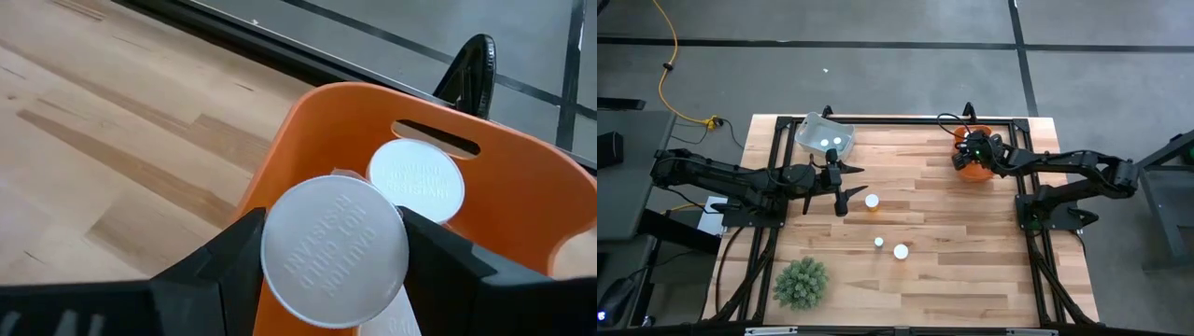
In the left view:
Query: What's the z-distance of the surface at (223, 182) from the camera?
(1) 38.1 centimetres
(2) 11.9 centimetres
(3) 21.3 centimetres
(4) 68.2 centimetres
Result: 3
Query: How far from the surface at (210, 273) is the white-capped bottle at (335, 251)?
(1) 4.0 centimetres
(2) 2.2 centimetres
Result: 1
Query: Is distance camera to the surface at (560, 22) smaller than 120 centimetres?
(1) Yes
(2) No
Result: 2
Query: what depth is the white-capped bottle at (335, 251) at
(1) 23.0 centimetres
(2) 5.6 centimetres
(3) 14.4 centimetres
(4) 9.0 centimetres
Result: 4
